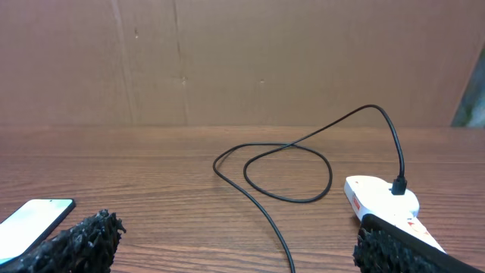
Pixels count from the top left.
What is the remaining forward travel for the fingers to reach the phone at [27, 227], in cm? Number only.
17
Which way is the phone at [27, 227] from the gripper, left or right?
left
